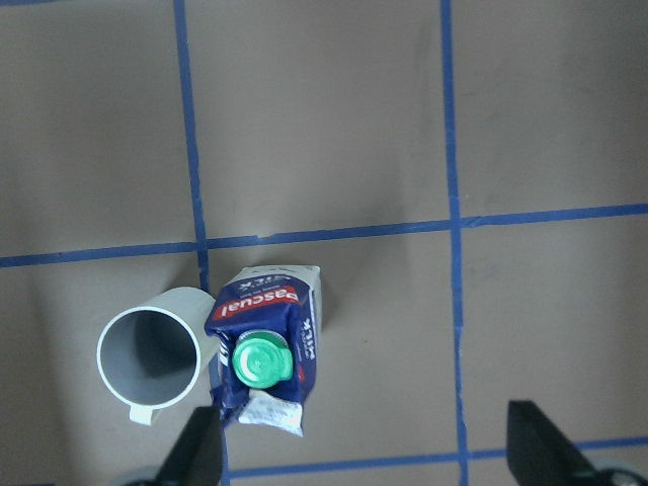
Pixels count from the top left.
Input: Are you pointing at the milk at (x=265, y=349) closely enough that the miss is under 2 cm?
Output: No
Input: If the hand keeps moving straight where it points, how far until the fingertips are level with the milk at (x=265, y=349)? Round it.
Output: 10 cm
